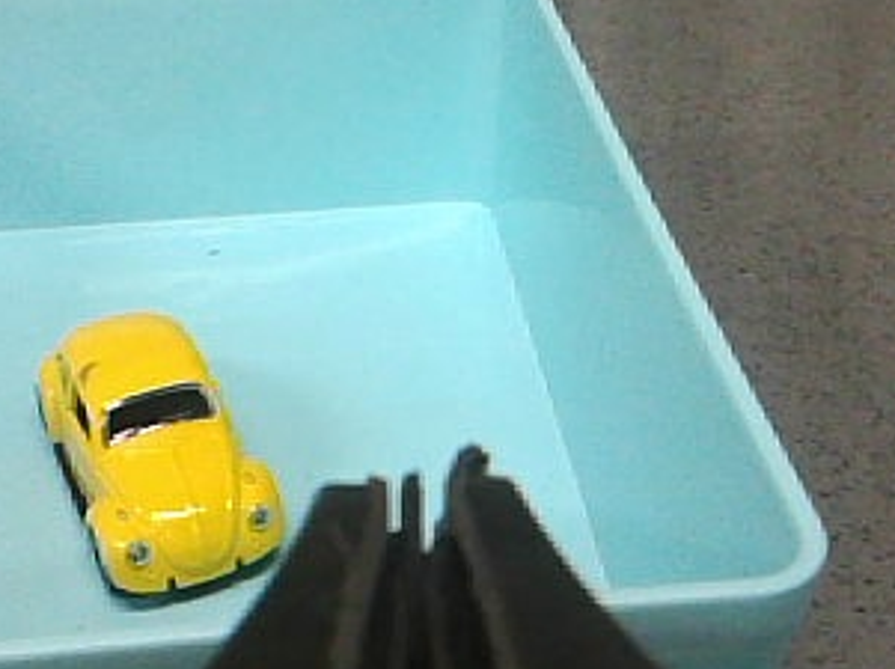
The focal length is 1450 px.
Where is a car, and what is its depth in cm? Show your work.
Position in the image: (182, 509)
Opposite edges: (71, 485), (231, 420)
Size in the image = sqrt((231 - 71)^2 + (485 - 420)^2) = 173 px
Real size: about 4.7 cm
Distance from the camera = focal length * real size / size in the image = 1450 * 4.7 / 173 = 39.4 cm
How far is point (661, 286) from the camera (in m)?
0.323
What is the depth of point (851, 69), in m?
0.649
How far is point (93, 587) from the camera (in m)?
0.376
